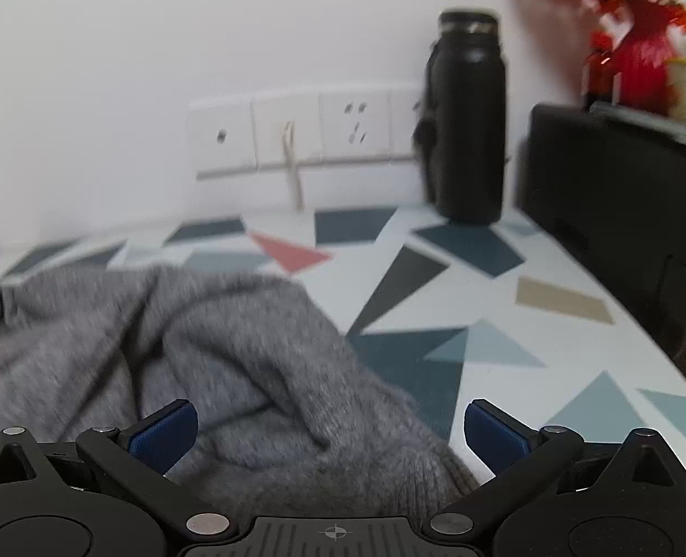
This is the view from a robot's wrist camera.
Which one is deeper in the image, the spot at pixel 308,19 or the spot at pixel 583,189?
The spot at pixel 308,19.
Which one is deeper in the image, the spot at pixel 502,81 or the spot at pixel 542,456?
The spot at pixel 502,81.
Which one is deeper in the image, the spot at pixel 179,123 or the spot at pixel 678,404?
The spot at pixel 179,123.
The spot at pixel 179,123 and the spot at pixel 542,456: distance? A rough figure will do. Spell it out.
Fifty-five centimetres.
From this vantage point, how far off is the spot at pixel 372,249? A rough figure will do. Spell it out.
Forty-two centimetres.
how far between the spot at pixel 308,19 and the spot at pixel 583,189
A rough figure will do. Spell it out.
Thirty-eight centimetres.
